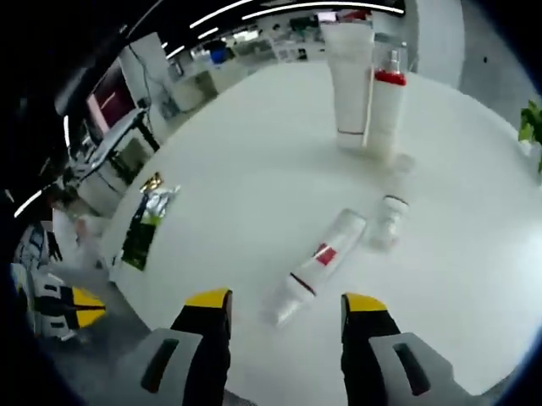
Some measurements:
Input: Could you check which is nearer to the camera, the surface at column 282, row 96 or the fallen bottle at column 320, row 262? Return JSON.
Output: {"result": "fallen bottle at column 320, row 262"}
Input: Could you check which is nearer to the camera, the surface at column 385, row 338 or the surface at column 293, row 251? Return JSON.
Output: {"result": "surface at column 385, row 338"}
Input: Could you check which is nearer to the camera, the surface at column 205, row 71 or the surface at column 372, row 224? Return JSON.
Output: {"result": "surface at column 372, row 224"}
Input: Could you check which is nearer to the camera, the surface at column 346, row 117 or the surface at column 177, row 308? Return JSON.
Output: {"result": "surface at column 177, row 308"}
